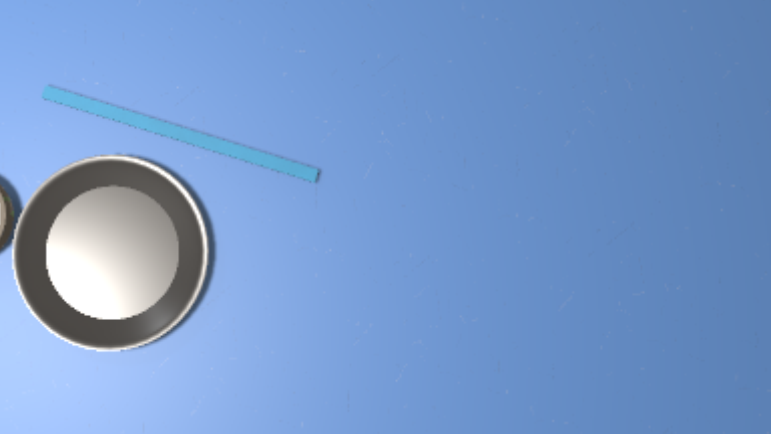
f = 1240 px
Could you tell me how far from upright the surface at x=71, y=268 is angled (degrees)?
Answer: 90
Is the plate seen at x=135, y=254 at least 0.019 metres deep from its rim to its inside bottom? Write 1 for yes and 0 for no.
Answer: 0
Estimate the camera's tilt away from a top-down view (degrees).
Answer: 5
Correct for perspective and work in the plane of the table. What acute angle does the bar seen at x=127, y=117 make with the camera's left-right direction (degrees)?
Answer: 17
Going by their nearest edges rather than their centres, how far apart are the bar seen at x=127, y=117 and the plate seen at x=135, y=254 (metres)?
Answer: 0.029
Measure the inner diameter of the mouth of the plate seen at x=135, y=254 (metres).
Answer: 0.173
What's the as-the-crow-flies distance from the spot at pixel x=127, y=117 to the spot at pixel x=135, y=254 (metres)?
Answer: 0.129
